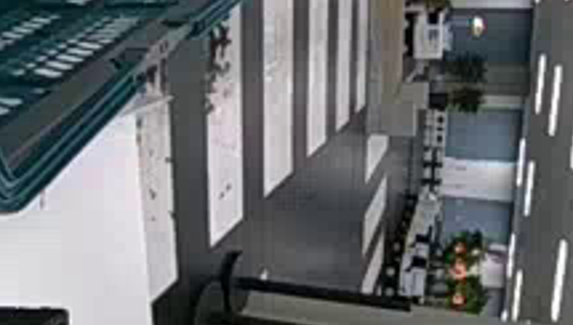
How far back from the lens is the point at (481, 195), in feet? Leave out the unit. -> 44.7
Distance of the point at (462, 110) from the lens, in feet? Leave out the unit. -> 43.0
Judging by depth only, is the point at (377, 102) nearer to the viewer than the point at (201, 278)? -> No
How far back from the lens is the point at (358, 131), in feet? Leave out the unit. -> 20.1
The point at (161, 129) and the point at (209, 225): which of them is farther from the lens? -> point at (209, 225)
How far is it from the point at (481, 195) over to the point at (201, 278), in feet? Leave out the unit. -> 39.7
